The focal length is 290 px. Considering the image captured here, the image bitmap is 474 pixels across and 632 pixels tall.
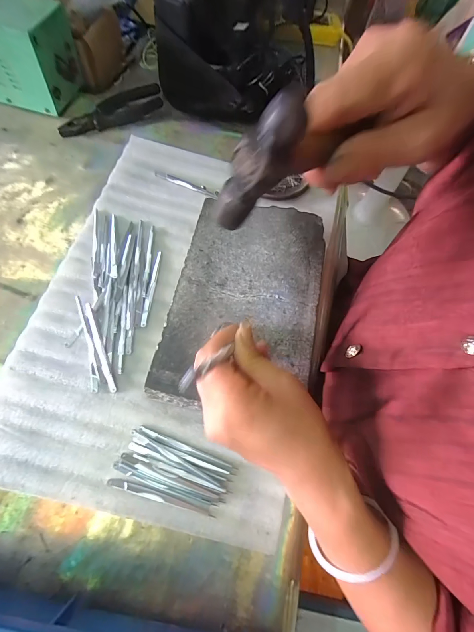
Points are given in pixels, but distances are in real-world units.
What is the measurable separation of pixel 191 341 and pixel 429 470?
0.206 m

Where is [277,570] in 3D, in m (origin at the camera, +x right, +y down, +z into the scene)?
(0.039, 0.240, 0.270)

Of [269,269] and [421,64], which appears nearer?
[421,64]

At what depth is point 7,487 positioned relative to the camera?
0.271 meters

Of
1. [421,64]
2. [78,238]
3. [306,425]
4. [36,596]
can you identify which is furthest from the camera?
[78,238]

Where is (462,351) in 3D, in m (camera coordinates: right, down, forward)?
(0.133, 0.021, 0.169)

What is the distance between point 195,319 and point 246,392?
128 mm

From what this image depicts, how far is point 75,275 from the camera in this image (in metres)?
0.352

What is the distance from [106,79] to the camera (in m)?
0.495

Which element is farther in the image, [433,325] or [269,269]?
[269,269]

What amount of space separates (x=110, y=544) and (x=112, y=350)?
183 millimetres

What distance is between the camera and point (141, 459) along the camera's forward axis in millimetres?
287

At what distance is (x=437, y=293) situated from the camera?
0.196 m

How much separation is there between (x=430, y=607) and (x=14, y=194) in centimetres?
61.1

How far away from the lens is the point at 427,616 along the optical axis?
200 millimetres

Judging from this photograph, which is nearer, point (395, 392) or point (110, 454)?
point (395, 392)

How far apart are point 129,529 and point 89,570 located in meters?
0.043

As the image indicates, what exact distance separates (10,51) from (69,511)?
561 mm

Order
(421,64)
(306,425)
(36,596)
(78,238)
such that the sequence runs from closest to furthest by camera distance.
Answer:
(421,64), (306,425), (36,596), (78,238)

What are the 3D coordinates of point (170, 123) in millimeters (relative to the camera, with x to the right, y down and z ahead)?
(-106, -308, 458)

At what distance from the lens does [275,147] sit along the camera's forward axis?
109 millimetres

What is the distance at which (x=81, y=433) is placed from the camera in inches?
11.57

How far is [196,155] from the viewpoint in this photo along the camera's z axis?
433mm
